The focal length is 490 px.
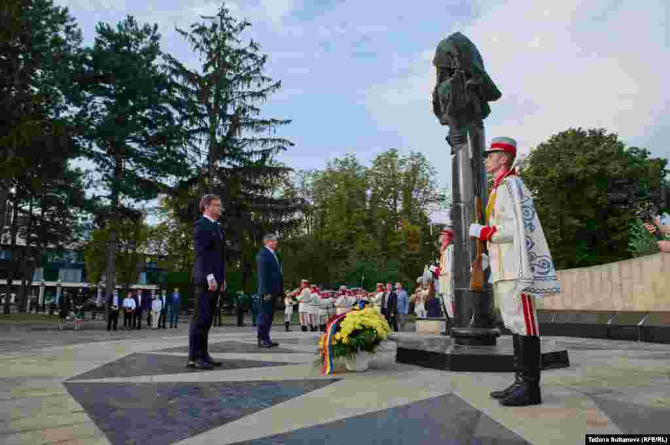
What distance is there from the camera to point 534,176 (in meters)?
40.4

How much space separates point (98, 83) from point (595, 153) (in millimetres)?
35912

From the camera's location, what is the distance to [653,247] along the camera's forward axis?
24031 millimetres

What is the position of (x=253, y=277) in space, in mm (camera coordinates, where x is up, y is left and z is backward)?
(-4128, 6118, -36844)

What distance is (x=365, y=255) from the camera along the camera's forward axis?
43375 mm

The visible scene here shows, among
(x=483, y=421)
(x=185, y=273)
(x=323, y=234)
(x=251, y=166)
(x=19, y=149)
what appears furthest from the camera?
(x=323, y=234)

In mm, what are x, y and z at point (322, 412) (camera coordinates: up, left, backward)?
(-1384, 88, -3578)

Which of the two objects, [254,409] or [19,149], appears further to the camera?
[19,149]

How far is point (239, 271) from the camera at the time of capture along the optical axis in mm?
37469

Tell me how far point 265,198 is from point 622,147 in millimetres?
29372

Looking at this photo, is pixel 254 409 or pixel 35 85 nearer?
pixel 254 409

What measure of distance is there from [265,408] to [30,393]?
227cm

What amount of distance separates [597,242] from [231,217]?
1156 inches

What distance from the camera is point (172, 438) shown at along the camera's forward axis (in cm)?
292

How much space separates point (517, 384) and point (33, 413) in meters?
3.62

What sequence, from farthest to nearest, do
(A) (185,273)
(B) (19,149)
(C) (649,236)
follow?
(A) (185,273), (C) (649,236), (B) (19,149)

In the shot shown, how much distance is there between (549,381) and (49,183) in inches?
1061

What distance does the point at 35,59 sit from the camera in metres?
25.2

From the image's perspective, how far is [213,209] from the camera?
6262mm

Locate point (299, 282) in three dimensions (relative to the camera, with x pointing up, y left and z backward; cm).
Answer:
(-504, 299, -4106)

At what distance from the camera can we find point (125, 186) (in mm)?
28328

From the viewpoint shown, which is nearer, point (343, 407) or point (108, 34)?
point (343, 407)

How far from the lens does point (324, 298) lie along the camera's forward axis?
827 inches
